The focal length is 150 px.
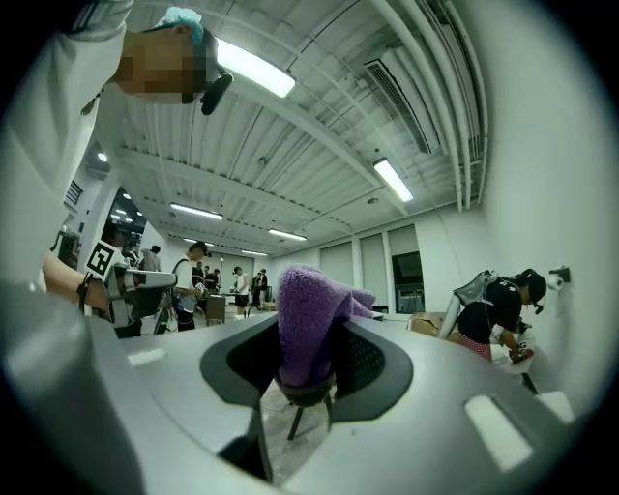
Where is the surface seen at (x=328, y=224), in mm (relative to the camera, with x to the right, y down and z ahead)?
(486, -386, 3718)

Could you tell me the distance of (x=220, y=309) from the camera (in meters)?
2.955

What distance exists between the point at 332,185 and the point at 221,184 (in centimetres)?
203.4

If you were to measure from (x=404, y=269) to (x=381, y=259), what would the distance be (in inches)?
25.89

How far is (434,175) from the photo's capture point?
1958mm

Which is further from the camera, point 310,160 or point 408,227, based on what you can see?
point 408,227

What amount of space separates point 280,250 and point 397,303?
395.4 centimetres

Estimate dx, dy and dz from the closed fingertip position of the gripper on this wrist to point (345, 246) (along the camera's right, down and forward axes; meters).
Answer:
(1.157, 0.147, 4.433)

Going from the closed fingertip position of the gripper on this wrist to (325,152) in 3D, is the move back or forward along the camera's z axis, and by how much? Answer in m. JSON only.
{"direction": "forward", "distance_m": 1.742}

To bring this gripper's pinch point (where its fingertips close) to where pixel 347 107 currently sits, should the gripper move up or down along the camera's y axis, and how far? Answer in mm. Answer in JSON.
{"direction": "up", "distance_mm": 1473}

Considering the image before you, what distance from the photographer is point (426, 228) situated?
281.8 cm

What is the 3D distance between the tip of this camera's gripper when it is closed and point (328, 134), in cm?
186.0

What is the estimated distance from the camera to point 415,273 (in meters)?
2.952

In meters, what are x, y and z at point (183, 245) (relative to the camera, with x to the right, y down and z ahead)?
(-4.423, 0.190, 4.181)

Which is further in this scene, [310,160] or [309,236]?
[309,236]

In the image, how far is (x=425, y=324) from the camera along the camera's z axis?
1.597 metres

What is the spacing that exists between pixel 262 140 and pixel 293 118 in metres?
0.661

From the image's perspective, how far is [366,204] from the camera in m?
2.984

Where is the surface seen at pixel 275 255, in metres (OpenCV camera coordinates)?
(-1.208, 0.563, 5.043)

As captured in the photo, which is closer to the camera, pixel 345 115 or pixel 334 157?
pixel 345 115

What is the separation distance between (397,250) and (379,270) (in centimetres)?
68.3

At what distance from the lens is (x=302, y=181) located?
2.468m

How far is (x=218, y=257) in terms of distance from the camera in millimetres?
4341

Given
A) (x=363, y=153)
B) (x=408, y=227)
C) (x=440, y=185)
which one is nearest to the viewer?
(x=363, y=153)

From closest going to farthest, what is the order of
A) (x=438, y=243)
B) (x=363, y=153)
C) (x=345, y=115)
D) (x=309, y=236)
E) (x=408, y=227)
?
(x=345, y=115), (x=363, y=153), (x=438, y=243), (x=408, y=227), (x=309, y=236)

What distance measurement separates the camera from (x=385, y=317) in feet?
10.335

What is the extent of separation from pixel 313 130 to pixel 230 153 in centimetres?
133.0
